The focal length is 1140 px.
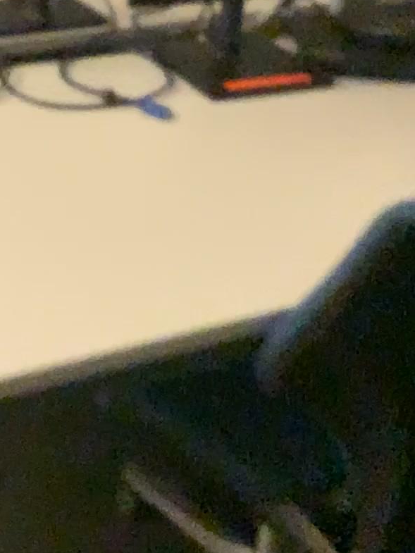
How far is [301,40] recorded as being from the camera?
2116 millimetres

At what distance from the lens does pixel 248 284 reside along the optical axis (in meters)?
1.39

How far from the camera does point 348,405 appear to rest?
4.57 feet

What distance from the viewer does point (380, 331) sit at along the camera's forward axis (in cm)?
129

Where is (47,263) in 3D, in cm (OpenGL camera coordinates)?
(-19, 2, -138)

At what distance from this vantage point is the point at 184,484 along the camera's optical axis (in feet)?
6.92

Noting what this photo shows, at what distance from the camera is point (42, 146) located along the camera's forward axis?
1.65 meters

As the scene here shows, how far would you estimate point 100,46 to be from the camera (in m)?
2.03

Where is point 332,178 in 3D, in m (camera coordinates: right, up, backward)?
(0.18, 0.14, -1.66)

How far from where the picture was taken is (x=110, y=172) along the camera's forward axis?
1604 millimetres

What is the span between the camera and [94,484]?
7.04ft
